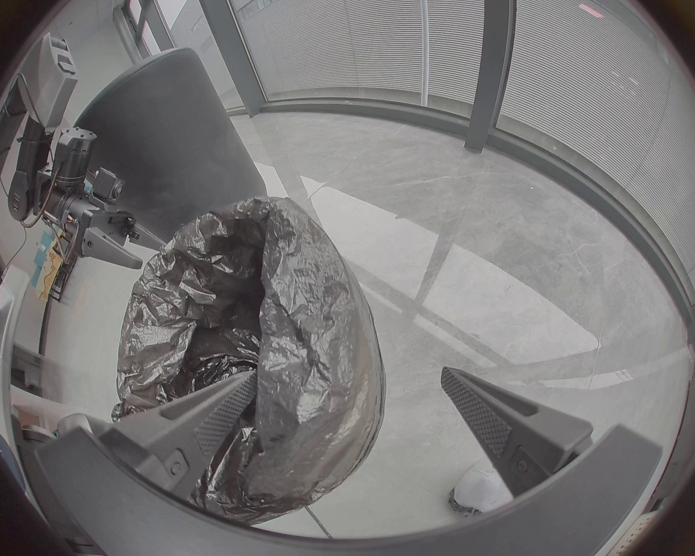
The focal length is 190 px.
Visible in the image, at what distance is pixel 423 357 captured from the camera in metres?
0.293

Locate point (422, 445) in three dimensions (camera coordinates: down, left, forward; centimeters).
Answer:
(25.1, -11.2, 22.8)

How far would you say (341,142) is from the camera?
64.1 centimetres

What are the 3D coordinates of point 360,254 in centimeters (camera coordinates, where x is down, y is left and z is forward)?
(-4.9, -2.7, 40.0)

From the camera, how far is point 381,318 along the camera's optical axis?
0.332 m

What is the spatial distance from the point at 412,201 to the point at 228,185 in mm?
408

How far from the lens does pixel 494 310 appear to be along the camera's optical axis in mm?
295

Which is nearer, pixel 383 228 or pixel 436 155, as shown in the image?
pixel 383 228

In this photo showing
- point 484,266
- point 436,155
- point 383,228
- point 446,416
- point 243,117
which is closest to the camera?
point 446,416

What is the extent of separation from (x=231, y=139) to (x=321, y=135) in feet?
1.690

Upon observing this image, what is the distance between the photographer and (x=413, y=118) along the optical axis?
62.8cm

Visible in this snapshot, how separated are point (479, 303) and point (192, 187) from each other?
538 mm

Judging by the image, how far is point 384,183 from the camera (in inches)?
19.43

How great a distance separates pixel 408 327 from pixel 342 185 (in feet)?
1.357

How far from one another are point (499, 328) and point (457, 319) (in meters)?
0.081

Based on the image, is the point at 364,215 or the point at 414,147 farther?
the point at 414,147

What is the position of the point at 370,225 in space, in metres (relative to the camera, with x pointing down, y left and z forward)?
(-0.119, -0.051, 0.432)

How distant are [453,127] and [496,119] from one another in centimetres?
18.2

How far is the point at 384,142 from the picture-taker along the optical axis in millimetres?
605

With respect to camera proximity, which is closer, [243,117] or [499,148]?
[499,148]

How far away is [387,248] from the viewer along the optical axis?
0.394m

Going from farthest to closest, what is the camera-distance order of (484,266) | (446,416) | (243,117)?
1. (243,117)
2. (484,266)
3. (446,416)

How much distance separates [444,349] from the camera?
292 millimetres
